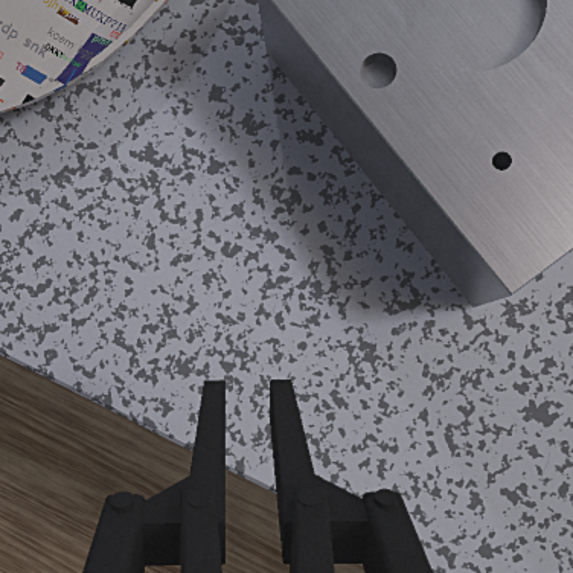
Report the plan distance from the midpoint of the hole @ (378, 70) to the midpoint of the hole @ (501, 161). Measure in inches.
1.9
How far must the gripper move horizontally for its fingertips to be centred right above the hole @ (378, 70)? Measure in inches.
4.2
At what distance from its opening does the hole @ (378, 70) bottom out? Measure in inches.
0.3
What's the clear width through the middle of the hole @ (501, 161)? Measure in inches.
0.2
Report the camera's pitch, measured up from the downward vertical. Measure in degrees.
6
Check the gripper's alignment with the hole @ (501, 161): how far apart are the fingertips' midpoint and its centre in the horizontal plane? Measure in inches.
4.0
